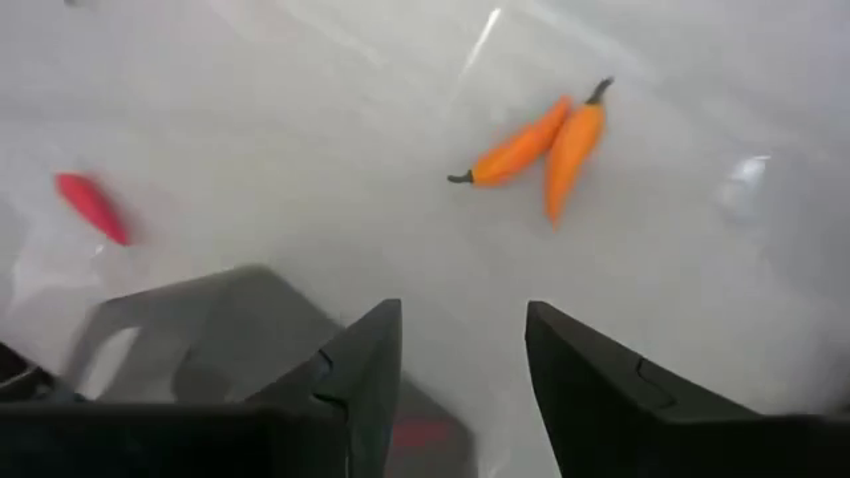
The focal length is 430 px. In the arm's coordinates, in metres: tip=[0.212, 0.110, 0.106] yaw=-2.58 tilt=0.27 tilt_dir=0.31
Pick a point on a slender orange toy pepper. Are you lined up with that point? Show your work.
Slender orange toy pepper: pixel (509, 158)
Where the gripper would land: (508, 217)
Error right in the picture ≈ -0.001 m
Error up in the picture ≈ 0.029 m
Picture right, in the arm's axes = (cos(yaw), sin(yaw)) = (cos(-2.58), sin(-2.58)) = (-0.846, -0.533)
Picture up, in the arm's axes = (-sin(yaw), cos(yaw)) = (0.533, -0.846)
Move = error right × picture right + error up × picture up = -0.001 × (-0.846, -0.533) + 0.029 × (0.533, -0.846) = (0.016, -0.024) m
New position = tip + move = (0.212, 0.110) + (0.016, -0.024) = (0.228, 0.086) m
Distance to move = √(0.016² + (-0.024)²) = 0.029 m
Lined up (within 0.02 m)? 0.029 ≥ 0.02, so no
